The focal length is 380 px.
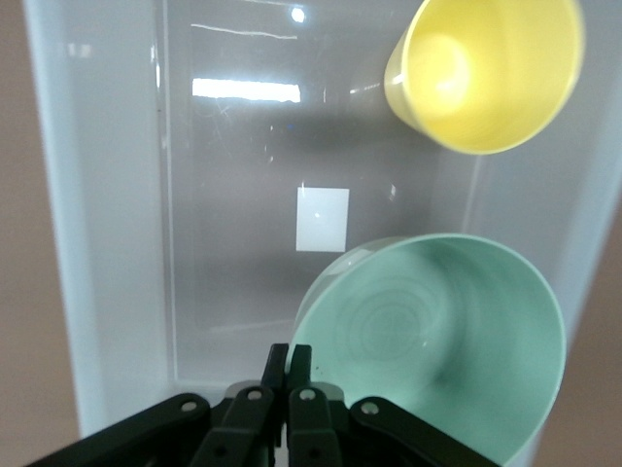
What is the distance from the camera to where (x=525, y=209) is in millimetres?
269

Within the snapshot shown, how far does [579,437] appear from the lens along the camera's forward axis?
1.093ft

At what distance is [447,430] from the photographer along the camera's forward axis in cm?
18.9

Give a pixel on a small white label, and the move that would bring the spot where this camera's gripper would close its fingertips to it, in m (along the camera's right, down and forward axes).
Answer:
(321,219), offset (0.015, -0.075, 0.100)

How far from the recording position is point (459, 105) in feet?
0.767

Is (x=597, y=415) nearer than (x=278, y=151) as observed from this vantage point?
No

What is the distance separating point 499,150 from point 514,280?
0.059m

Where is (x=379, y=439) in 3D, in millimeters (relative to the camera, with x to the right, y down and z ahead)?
(18, 54, 101)

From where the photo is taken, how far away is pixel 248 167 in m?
0.252

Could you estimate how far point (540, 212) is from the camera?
0.886 ft

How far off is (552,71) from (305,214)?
0.159 metres

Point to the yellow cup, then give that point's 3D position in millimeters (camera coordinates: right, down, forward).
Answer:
(486, 68), at (100, -98, 216)

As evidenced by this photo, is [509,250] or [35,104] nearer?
[509,250]

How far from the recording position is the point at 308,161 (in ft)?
0.830

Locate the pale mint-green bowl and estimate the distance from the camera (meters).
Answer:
(438, 341), 0.211 meters

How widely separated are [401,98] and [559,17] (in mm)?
72

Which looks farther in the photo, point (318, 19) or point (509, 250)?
point (318, 19)

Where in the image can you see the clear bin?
(117, 243)

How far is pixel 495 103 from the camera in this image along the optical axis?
8.18 inches

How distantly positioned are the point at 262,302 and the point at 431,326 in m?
0.126

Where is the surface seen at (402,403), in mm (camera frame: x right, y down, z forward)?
(50, 93, 210)
